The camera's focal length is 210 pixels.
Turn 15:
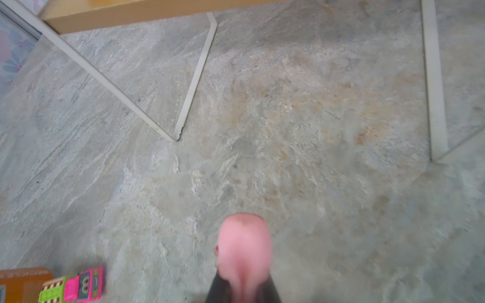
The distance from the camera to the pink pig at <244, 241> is 8cm.
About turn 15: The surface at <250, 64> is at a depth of 29cm.
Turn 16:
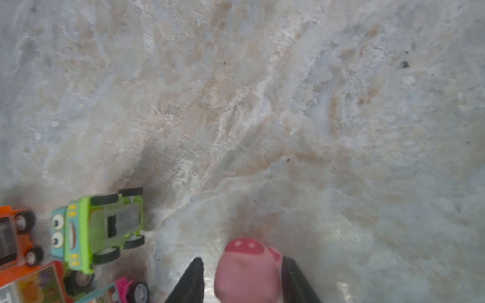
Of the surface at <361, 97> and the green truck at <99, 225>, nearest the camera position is the green truck at <99, 225>.
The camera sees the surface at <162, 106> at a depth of 13cm.
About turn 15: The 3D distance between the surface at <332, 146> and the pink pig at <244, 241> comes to 17cm.
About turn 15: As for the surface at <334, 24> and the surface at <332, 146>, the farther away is the surface at <334, 24>.
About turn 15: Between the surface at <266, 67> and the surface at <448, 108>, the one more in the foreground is the surface at <448, 108>.
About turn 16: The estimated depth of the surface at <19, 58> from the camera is 15cm.
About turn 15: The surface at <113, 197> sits 27cm from the camera.
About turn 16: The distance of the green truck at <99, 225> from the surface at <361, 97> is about 14cm.
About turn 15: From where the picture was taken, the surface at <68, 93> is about 40cm away.
